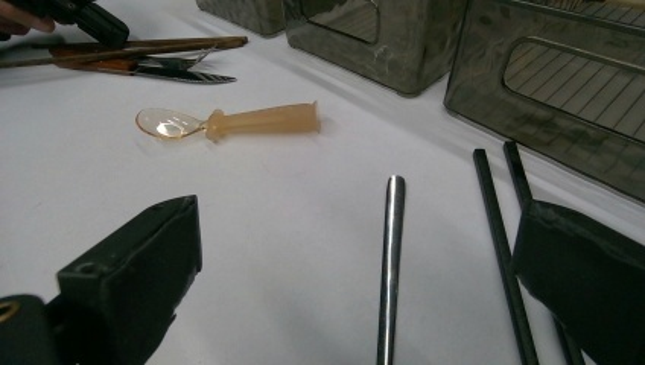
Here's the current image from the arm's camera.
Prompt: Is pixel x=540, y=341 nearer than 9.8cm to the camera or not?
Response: No.

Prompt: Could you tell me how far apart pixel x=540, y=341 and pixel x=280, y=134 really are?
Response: 18.1cm.

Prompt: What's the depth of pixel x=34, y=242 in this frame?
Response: 18.9cm.

